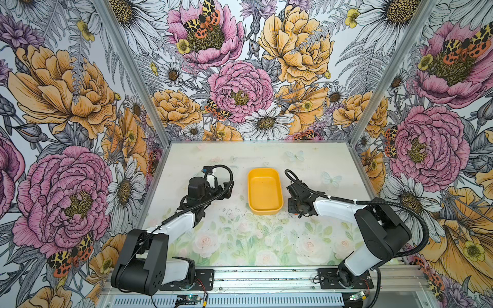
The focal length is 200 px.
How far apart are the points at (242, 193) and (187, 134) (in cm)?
54.6
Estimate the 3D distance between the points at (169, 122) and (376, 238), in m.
1.13
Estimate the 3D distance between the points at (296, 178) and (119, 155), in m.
0.77
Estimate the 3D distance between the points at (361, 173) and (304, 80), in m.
0.62
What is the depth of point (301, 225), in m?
0.90
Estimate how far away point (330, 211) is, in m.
0.61
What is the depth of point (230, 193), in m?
0.82
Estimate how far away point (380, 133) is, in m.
1.02
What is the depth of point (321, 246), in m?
0.84
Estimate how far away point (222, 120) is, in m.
1.16
